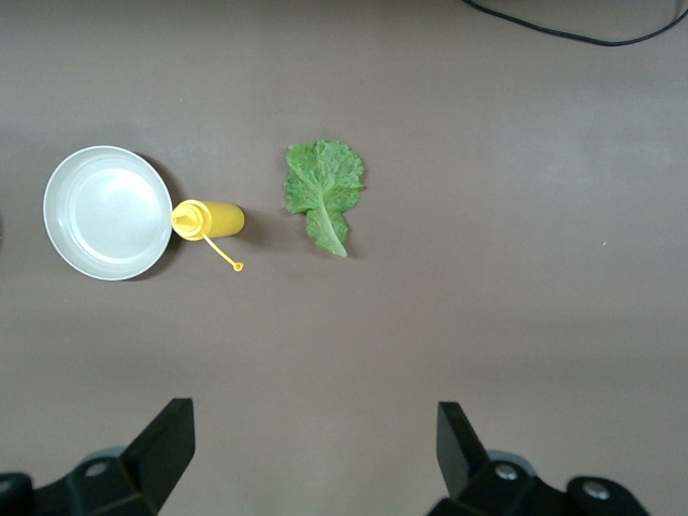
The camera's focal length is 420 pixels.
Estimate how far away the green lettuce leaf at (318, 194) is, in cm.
59.6
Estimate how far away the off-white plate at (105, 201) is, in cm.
62.1
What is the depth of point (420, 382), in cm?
63.7
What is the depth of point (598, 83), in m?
0.58
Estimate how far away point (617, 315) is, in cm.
60.9
